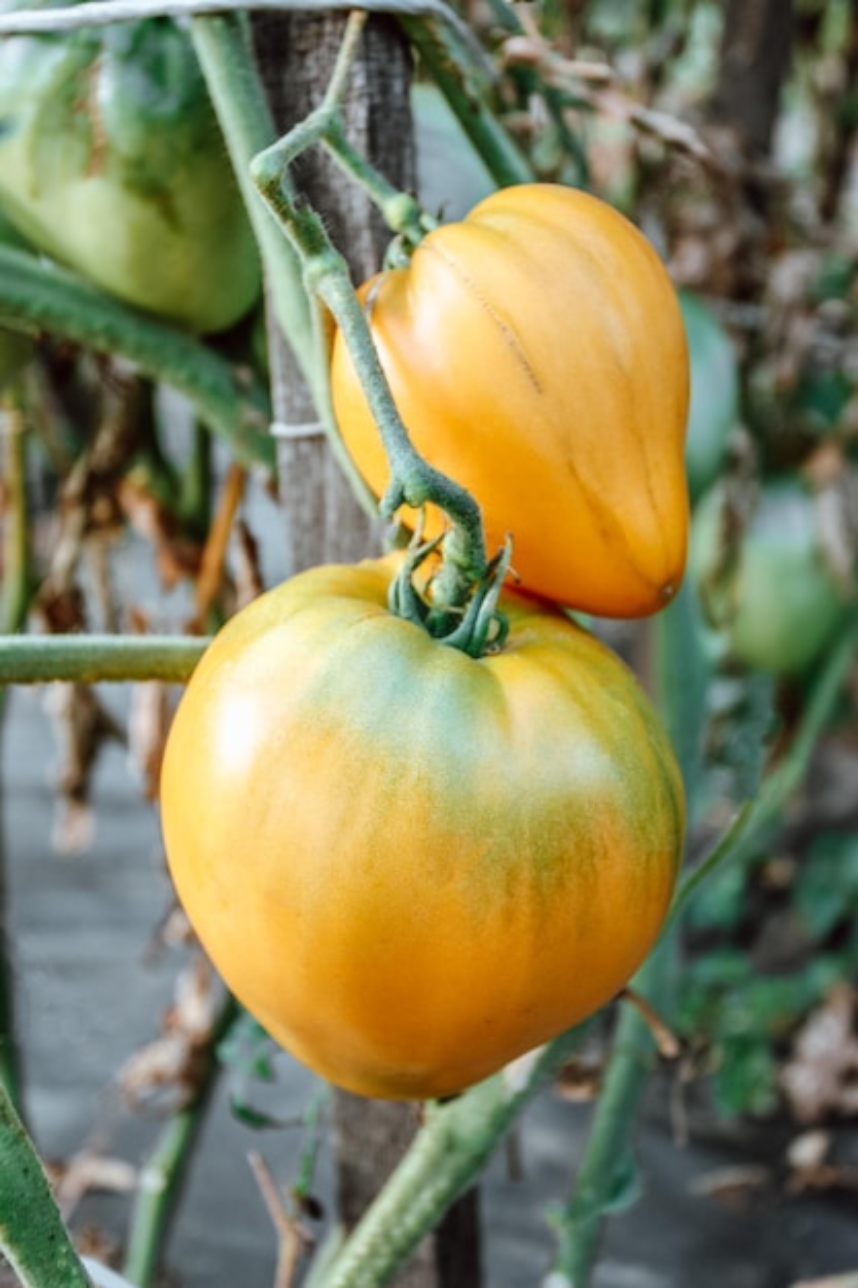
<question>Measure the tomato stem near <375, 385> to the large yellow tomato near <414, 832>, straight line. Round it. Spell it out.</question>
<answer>Eight centimetres</answer>
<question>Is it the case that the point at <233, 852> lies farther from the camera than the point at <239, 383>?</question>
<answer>No</answer>
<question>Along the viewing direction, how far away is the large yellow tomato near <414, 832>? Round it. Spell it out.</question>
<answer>Thirty-six centimetres</answer>
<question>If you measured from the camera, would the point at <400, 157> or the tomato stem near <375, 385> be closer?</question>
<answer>The tomato stem near <375, 385></answer>
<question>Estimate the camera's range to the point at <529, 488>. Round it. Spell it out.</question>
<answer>Thirty-eight centimetres</answer>
